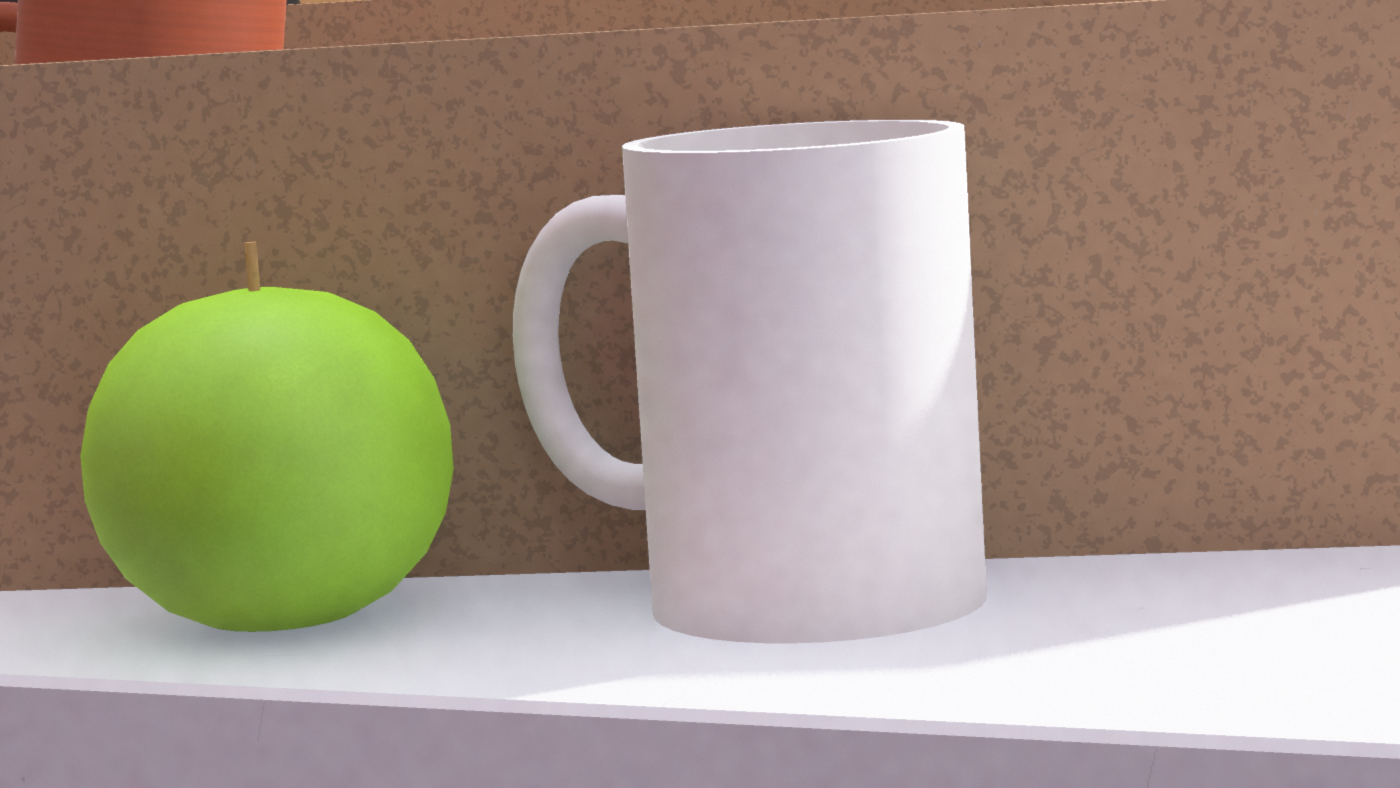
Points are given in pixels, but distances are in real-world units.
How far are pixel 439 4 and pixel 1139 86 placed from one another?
461 mm

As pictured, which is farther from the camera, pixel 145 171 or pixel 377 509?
pixel 145 171

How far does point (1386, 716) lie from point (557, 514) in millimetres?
221

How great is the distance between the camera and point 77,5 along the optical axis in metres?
0.992

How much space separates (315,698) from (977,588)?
0.451 feet

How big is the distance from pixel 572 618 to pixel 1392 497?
0.588 ft

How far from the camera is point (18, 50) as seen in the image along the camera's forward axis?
3.334ft

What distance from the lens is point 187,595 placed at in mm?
642

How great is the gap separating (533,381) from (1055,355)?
114 millimetres

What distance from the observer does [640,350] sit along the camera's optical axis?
0.642 metres

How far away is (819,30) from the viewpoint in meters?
0.679

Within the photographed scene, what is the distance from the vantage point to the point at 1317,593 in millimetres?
641

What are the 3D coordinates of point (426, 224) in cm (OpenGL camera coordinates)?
(-6.1, 3.8, -69.7)

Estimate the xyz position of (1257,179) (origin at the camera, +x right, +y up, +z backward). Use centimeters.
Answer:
(11.9, 4.6, -67.2)

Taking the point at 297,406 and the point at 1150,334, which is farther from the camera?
the point at 1150,334

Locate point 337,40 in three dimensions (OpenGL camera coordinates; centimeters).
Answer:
(-12.6, 12.3, -109.6)

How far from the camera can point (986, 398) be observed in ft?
2.254

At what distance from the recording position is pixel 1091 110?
67.4 centimetres

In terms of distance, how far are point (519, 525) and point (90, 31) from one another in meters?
0.355

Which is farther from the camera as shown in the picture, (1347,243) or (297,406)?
(1347,243)

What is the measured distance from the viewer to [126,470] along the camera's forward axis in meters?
0.636
